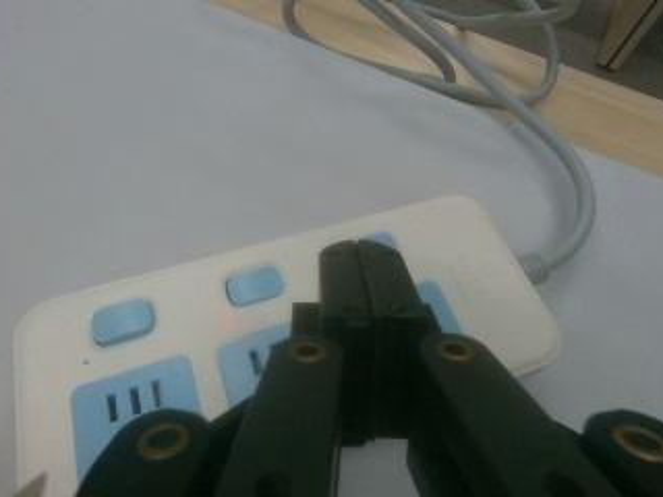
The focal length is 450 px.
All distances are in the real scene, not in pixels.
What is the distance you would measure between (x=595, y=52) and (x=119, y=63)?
5.246 ft

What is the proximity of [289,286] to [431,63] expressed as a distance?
210mm

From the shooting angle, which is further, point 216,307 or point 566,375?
point 566,375

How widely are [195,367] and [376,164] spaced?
0.132m

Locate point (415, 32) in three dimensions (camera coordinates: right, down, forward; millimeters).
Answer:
(48, -123, 257)

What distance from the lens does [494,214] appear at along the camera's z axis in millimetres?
213

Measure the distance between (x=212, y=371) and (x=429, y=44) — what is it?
0.221 meters

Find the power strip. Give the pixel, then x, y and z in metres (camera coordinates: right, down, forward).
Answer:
[189,351], at (-0.043, 0.031, 0.135)

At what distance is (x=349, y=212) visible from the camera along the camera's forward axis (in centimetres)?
20.5

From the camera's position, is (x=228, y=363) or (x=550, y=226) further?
(x=550, y=226)

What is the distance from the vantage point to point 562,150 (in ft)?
0.707

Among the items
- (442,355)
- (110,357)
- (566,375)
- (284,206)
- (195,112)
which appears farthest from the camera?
(195,112)

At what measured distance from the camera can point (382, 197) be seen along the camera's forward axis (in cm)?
21.1

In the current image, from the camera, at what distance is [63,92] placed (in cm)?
22.3

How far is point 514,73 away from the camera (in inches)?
11.76

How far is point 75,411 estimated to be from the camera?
123mm

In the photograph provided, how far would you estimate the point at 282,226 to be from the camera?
0.647 ft

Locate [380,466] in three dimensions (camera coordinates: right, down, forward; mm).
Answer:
(16, 74, 152)
